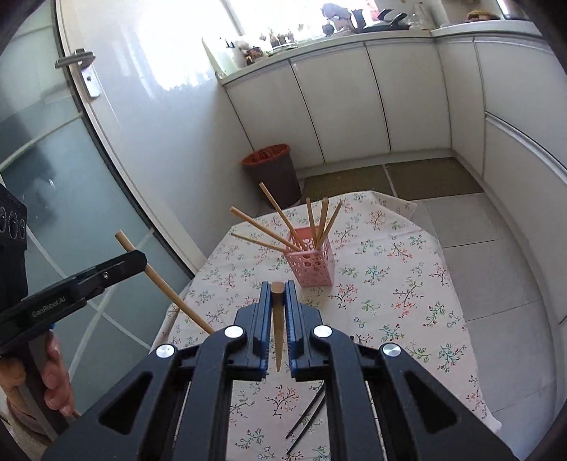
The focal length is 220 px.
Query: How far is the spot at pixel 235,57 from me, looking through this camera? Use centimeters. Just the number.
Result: 116.5
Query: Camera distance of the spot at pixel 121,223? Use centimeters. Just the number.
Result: 42.3
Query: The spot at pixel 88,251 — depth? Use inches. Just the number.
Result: 13.0
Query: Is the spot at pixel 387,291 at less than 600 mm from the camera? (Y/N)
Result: Y
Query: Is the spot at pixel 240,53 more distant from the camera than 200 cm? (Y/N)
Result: N
